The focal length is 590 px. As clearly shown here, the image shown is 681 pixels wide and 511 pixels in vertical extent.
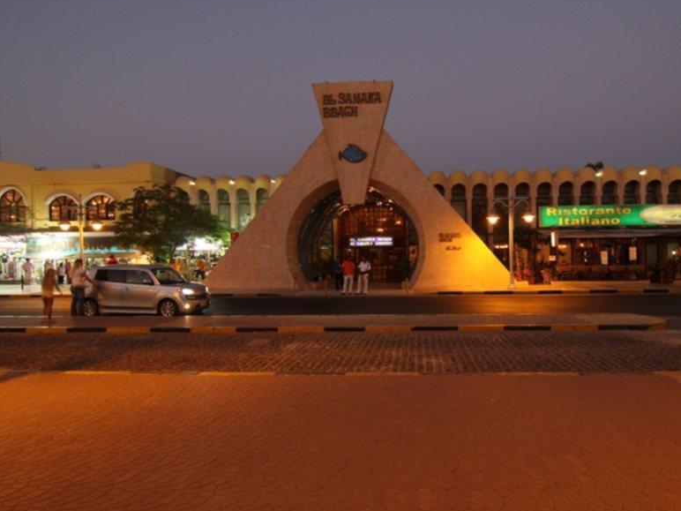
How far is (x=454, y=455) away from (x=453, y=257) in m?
22.9

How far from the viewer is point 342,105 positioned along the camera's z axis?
2743cm

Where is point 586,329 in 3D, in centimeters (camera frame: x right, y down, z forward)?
(562, 169, 1352)

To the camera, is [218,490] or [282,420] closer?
[218,490]

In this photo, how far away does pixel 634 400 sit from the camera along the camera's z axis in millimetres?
7111

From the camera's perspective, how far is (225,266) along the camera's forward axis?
2892 cm

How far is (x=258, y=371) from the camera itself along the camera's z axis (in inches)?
369

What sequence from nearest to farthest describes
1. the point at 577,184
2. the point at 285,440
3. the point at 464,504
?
the point at 464,504 < the point at 285,440 < the point at 577,184

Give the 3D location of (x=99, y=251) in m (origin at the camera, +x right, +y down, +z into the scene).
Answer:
(-16.70, -0.31, 40.74)

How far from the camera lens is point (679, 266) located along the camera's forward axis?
32307 millimetres

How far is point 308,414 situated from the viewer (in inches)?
265

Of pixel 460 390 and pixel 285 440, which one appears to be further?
pixel 460 390

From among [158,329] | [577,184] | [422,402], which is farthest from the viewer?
[577,184]

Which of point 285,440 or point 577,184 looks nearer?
point 285,440

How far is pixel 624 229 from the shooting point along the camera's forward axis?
3291cm

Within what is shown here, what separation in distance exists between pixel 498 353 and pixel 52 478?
305 inches

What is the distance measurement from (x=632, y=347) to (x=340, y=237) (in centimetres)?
3102

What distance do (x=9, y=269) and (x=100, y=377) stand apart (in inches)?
1484

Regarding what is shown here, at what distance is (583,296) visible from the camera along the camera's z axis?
23694 millimetres

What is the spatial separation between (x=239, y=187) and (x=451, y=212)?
2160cm

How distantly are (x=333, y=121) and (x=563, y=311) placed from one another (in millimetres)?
14414

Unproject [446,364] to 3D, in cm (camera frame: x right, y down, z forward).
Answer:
(174, 177, 966)

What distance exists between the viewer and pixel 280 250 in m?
28.5
